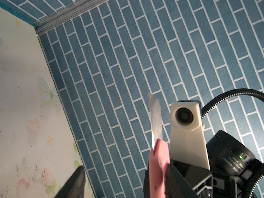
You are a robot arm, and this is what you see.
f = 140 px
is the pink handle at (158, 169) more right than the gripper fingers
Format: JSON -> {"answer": true}
